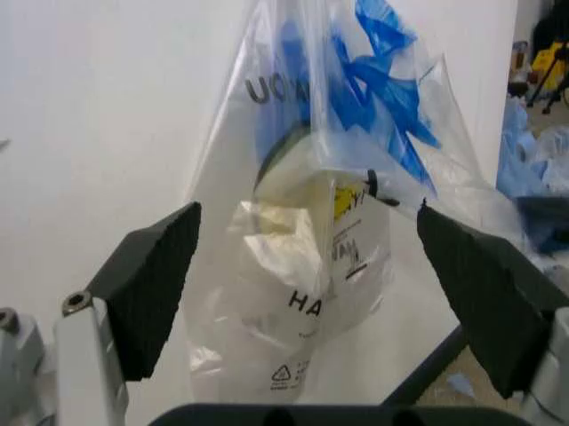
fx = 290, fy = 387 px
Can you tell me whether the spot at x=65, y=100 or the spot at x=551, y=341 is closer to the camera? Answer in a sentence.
The spot at x=551, y=341 is the nearer one.
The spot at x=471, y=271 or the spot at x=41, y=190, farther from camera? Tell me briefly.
Probably the spot at x=41, y=190.
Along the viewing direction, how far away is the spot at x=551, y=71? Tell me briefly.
266.8cm or so.
